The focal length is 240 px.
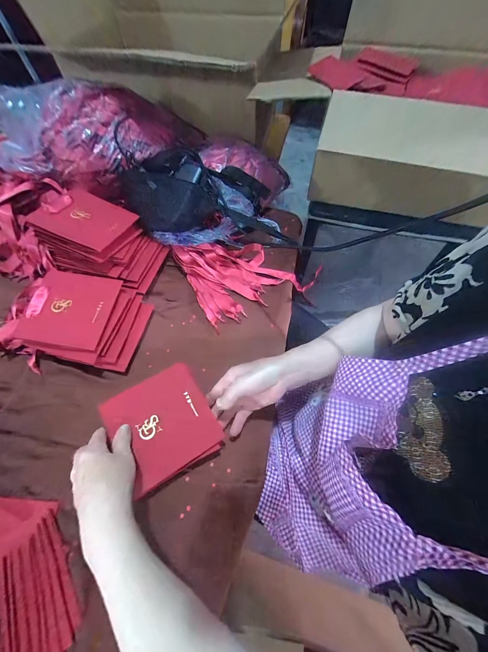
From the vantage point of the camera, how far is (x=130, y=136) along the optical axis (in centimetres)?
59.4

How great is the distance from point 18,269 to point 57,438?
1.267 feet

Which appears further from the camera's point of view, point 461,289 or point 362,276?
point 362,276

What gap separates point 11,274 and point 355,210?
0.879m

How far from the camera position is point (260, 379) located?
0.337 metres

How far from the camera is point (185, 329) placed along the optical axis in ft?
1.558

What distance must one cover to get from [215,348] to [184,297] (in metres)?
0.134

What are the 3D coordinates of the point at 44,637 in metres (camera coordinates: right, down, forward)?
(-0.221, 0.344, 0.266)

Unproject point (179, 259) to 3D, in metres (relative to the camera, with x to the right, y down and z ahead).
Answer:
(-0.142, -0.146, 0.531)

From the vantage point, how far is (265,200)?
1.871 feet

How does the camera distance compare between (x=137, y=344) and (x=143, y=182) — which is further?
(x=143, y=182)

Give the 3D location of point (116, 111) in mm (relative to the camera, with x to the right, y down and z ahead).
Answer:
(-309, -519, 582)

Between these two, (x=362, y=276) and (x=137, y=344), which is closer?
(x=137, y=344)

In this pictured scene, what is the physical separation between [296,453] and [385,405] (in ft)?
0.662

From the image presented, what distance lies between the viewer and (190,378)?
0.397m

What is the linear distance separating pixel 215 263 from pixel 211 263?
0.010 m

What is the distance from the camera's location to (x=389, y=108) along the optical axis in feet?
1.500

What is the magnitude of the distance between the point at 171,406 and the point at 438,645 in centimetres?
33.6

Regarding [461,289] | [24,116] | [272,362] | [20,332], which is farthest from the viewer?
[24,116]

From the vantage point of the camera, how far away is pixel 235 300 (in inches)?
19.96

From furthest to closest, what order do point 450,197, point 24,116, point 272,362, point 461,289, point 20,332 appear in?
1. point 450,197
2. point 24,116
3. point 20,332
4. point 272,362
5. point 461,289

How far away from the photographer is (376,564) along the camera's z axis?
8.59 inches

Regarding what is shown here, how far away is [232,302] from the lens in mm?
505
